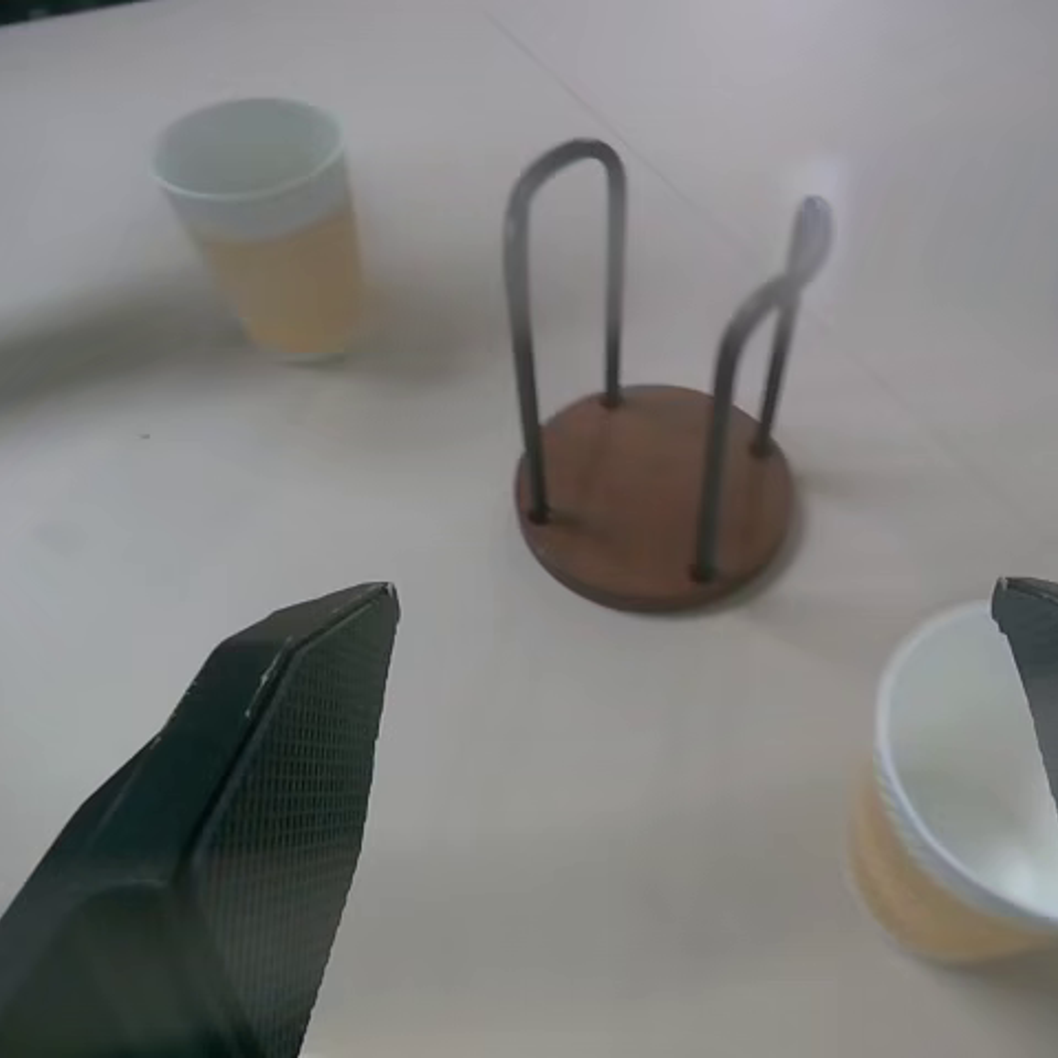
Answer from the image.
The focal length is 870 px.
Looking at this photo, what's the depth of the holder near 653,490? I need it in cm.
about 32.5 centimeters
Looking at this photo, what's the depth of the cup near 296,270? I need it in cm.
about 34.5 centimeters
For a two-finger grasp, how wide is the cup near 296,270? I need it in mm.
about 60 millimeters
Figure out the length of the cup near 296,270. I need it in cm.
about 10.1 centimeters
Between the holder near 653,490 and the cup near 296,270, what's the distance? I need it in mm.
about 168 millimeters
